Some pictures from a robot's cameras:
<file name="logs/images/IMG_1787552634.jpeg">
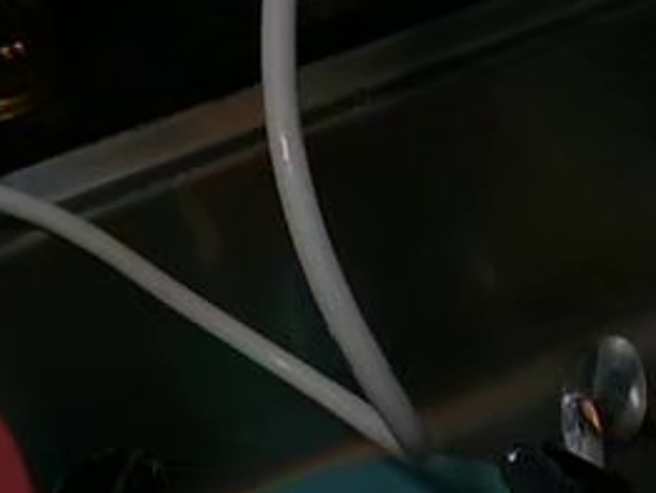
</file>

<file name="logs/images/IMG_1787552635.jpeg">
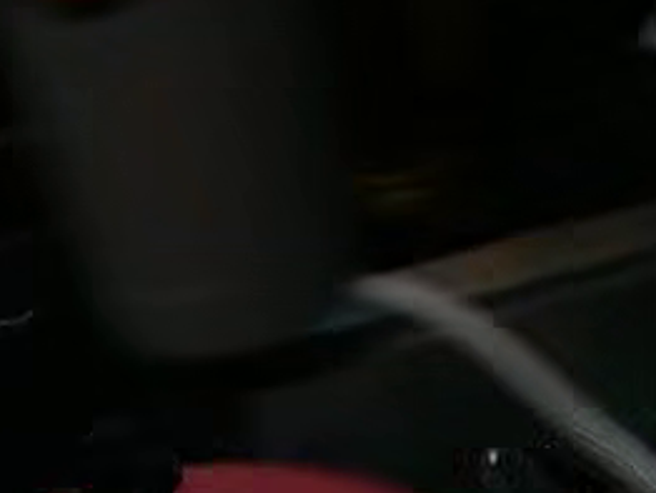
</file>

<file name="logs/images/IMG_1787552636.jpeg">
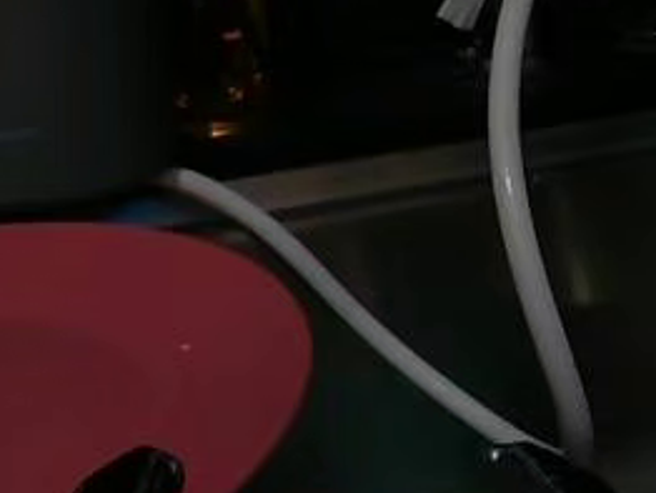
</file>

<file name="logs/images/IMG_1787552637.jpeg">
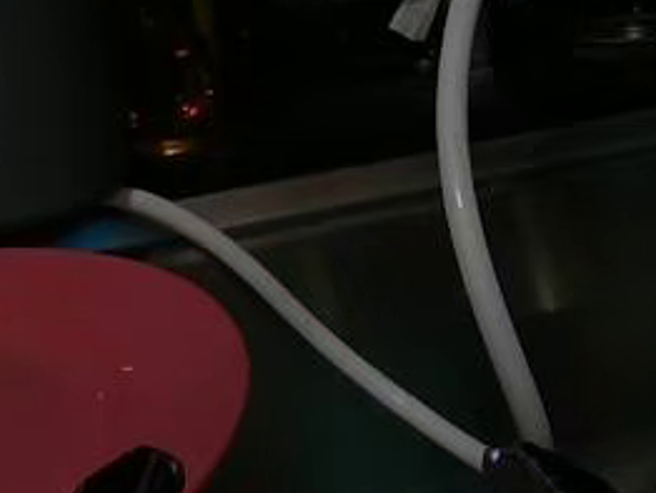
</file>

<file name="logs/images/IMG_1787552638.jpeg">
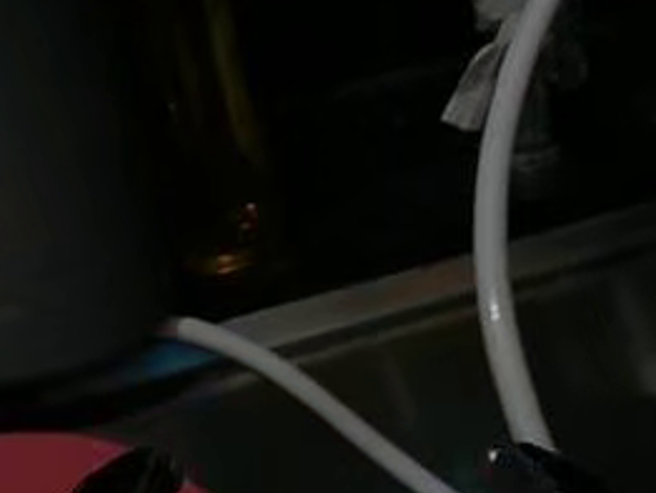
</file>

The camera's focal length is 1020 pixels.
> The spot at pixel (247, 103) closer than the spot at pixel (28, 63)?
no
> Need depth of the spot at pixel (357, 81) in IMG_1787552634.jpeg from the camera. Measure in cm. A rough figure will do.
45 cm
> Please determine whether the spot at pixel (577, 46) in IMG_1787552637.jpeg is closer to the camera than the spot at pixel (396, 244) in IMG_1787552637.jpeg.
no
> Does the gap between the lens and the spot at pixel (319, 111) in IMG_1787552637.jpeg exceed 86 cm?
no
